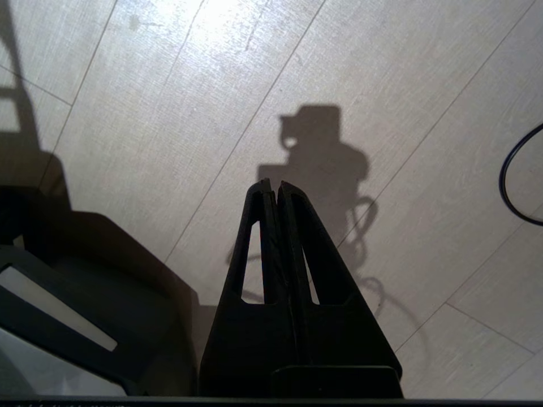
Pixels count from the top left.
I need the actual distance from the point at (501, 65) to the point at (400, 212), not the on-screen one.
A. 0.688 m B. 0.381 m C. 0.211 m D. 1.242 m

C

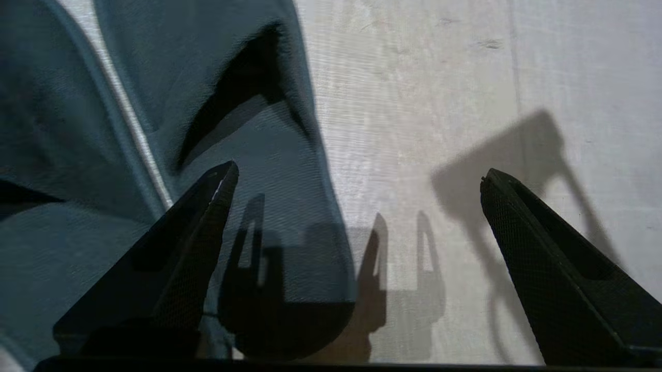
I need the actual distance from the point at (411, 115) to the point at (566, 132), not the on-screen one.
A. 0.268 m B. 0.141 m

B

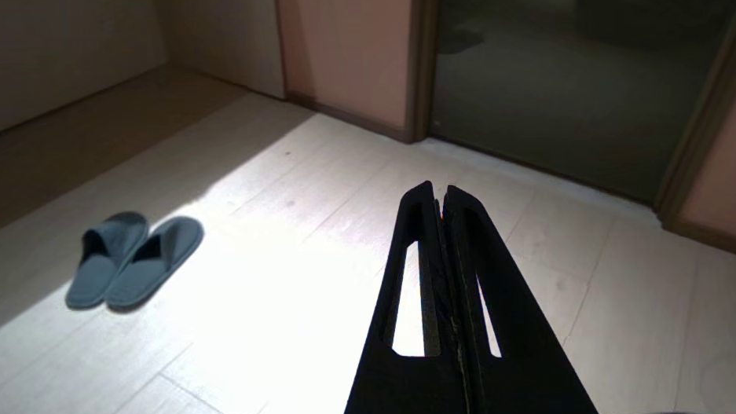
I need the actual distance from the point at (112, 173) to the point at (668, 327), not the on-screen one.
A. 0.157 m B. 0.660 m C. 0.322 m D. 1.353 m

D

